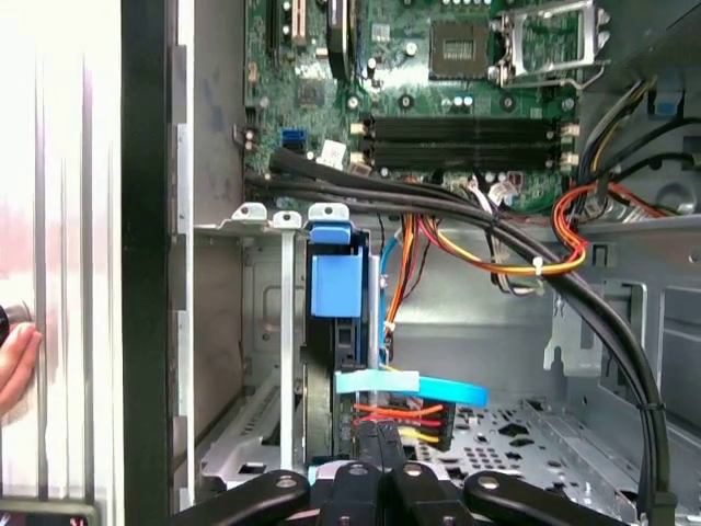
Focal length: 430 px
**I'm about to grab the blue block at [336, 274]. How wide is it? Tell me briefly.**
Somewhere near 0.8 inches.

